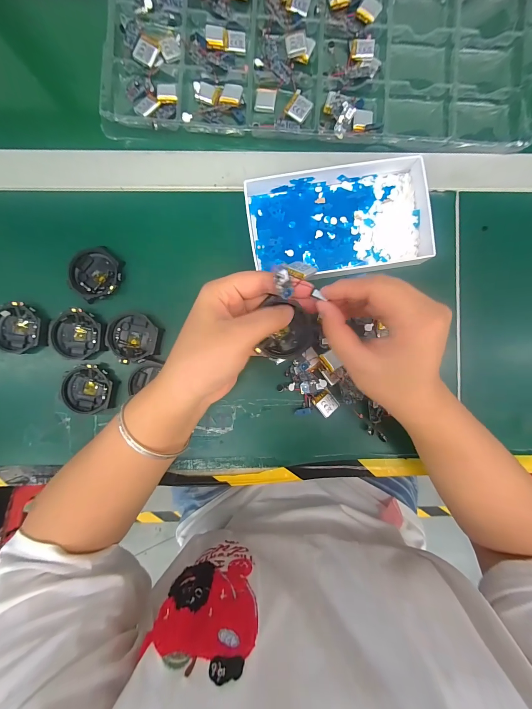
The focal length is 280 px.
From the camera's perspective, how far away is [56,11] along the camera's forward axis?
44.7 cm

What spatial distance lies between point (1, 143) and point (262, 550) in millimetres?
799

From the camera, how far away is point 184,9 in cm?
28.5

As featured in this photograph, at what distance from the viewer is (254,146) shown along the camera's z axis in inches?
11.70

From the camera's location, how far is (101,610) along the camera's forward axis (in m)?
0.187

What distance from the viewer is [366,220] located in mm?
284

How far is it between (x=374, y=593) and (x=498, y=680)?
2.93 inches

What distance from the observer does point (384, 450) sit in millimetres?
287

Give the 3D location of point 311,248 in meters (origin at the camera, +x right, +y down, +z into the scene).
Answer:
(0.047, -0.109, 0.286)

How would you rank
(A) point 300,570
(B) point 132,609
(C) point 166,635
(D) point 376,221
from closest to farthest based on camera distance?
(C) point 166,635 < (B) point 132,609 < (A) point 300,570 < (D) point 376,221

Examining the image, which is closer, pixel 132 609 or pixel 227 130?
pixel 132 609

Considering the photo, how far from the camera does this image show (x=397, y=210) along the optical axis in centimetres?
28.2

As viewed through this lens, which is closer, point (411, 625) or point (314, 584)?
point (411, 625)

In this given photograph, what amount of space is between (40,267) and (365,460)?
0.457 m

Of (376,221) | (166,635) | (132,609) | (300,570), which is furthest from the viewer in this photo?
(376,221)

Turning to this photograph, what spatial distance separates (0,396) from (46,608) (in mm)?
203

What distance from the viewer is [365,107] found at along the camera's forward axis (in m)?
0.297

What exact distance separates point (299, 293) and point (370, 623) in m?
0.245

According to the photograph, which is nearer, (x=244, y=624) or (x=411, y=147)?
(x=244, y=624)

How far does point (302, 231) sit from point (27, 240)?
1.107ft

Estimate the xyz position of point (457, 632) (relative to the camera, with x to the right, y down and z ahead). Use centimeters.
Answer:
(12.8, 18.6, 18.5)

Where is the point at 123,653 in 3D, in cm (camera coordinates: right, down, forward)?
(-9.3, 19.5, 18.0)

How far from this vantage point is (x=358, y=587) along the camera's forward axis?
0.221m
